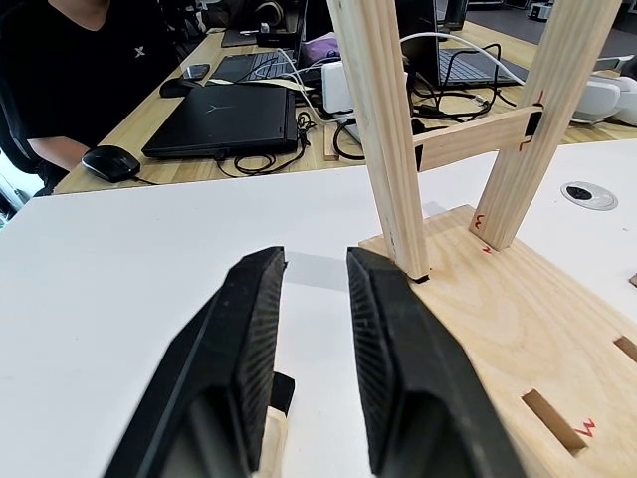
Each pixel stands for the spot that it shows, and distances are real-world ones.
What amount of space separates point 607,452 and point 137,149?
69.1 cm

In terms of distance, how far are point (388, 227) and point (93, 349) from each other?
0.269m

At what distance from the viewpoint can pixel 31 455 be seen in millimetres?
200

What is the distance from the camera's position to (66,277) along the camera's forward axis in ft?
1.050

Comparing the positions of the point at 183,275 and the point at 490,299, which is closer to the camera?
the point at 490,299

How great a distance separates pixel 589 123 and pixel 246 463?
0.715m

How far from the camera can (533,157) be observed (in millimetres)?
236

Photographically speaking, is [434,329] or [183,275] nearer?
[434,329]

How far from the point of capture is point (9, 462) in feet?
0.646

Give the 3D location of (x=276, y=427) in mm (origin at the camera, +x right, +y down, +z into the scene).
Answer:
(-25, 114, 190)

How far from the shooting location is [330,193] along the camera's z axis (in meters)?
0.404

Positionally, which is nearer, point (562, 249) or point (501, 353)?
point (501, 353)

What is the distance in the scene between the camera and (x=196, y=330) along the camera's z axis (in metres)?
0.063

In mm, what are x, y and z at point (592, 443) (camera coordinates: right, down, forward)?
(155, 110, 167)

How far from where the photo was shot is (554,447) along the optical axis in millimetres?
167

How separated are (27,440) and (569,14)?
1.553 feet

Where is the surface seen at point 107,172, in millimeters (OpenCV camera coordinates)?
(-317, -113, 461)

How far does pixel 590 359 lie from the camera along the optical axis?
0.201 m

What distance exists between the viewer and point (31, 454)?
0.659 feet

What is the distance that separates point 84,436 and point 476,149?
345 millimetres

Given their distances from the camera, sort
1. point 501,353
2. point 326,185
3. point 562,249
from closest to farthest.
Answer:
1. point 501,353
2. point 562,249
3. point 326,185

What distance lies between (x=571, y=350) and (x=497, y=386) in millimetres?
64

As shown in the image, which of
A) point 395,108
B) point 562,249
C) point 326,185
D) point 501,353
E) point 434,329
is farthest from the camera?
point 326,185
